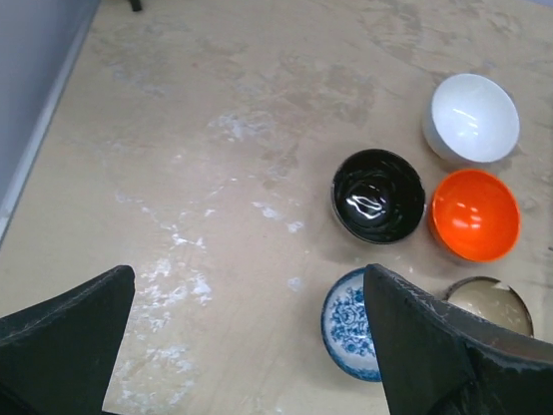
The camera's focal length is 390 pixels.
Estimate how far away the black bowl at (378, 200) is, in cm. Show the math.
Actual span ≈ 10.9 cm
Edges: (378, 150), (378, 243)
Apparent span = 243 − 150 = 93 px
Depth = focal length × actual span ÷ apparent span = 390 × 10.9 ÷ 93 = 45.7 cm
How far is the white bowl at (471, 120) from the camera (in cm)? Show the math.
Actual span ≈ 12.0 cm
Edges: (423, 118), (518, 118)
Apparent span = 518 − 423 = 95 px
Depth = focal length × actual span ÷ apparent span = 390 × 12.0 ÷ 95 = 49.3 cm
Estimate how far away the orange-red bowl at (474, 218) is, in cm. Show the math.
Actual span ≈ 11.2 cm
Edges: (441, 181), (510, 250)
Apparent span = √((510 − 441)² + (250 − 181)²) = 98 px
Depth = focal length × actual span ÷ apparent span = 390 × 11.2 ÷ 98 = 44.6 cm
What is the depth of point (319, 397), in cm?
44.0
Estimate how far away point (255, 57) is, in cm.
52.6
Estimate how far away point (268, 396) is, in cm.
43.4
